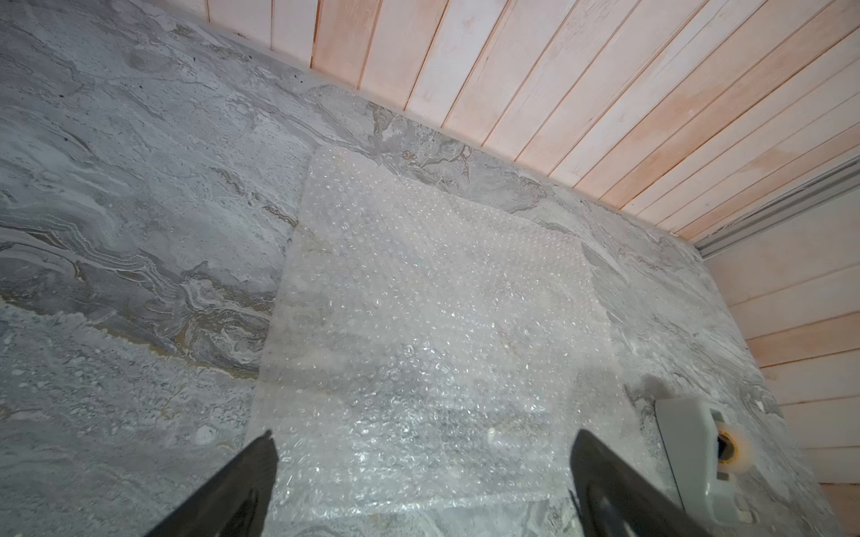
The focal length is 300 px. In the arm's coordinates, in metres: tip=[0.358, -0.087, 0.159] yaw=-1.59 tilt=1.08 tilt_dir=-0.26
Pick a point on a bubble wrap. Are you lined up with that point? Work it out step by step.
Bubble wrap: at (437, 332)
Spot straight below the gripper: (336, 461)
Error right in the picture ≈ 0.078 m
Error up in the picture ≈ 0.099 m
Picture right, in the arm's axes = (cos(yaw), sin(yaw)) = (cos(-1.59), sin(-1.59)) = (-0.019, -1.000)
Picture up, in the arm's axes = (-sin(yaw), cos(yaw)) = (1.000, -0.019)
Move = error right × picture right + error up × picture up = 0.078 × (-0.019, -1.000) + 0.099 × (1.000, -0.019) = (0.098, -0.080) m
Goal = tip + move = (0.358, -0.087) + (0.098, -0.080) = (0.456, -0.167) m
Length of the move = √(0.098² + (-0.080)²) = 0.127 m
Lined up (within 0.02 m)? 0.127 ≥ 0.02, so no
